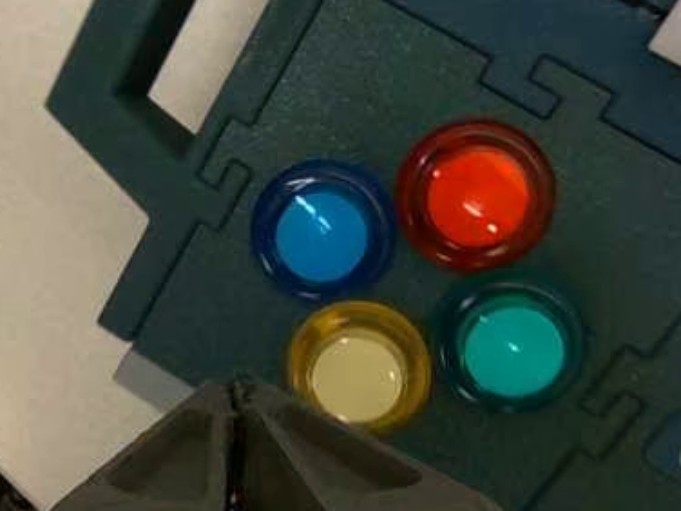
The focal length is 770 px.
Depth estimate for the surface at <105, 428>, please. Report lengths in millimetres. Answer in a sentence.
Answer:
The surface at <105, 428> lies at roughly 283 mm from the camera.
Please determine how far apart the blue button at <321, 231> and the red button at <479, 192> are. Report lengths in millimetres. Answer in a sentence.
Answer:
As the crow flies, the blue button at <321, 231> to the red button at <479, 192> is 33 mm.
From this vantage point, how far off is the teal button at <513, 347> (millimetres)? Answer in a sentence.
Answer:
The camera depth at the teal button at <513, 347> is 172 mm.
